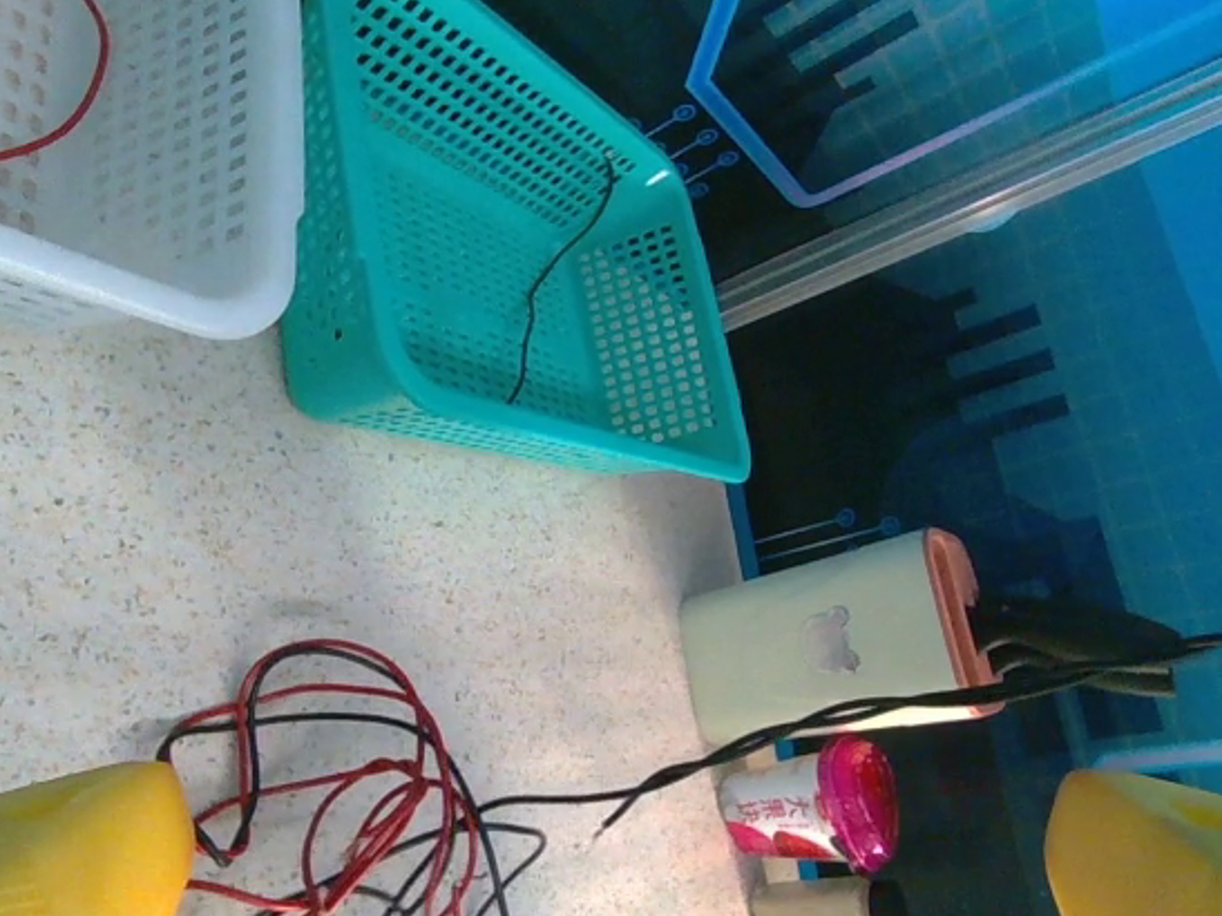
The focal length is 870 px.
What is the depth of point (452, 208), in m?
0.586
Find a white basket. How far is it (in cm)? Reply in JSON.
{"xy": [159, 215], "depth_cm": 32.1}
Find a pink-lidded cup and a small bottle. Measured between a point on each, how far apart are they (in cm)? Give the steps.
Pink-lidded cup: pixel (823, 807), depth ~ 60.5 cm
Small bottle: pixel (850, 914), depth ~ 61.2 cm
Offset across the image ~ 8.2 cm
Depth offset = 61.2 - 60.5 = 0.7 cm
Distance = sqrt(offset across the image**2 + depth offset**2) = sqrt(8.2**2 + 0.7**2) = 8.2 cm
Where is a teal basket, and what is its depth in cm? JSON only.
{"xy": [461, 155], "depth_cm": 57.2}
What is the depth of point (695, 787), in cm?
64.3
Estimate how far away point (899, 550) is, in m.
0.599
